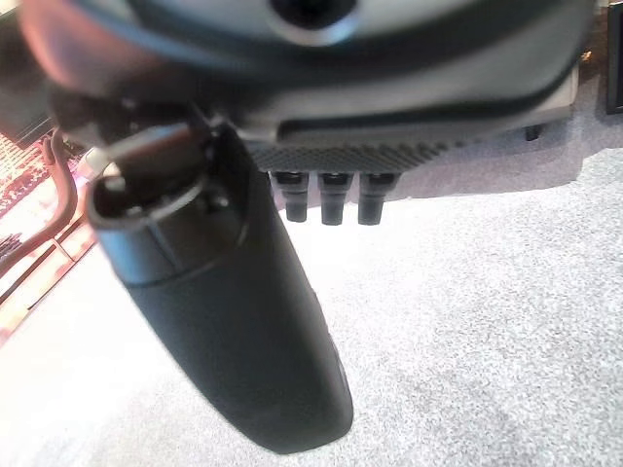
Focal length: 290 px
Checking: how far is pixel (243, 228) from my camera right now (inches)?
2.2
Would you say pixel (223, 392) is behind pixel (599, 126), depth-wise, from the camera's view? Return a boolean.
false
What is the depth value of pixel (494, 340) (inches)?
16.7
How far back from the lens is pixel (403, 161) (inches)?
3.5
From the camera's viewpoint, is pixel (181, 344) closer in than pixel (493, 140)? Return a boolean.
true
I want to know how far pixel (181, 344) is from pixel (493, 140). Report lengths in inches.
32.0
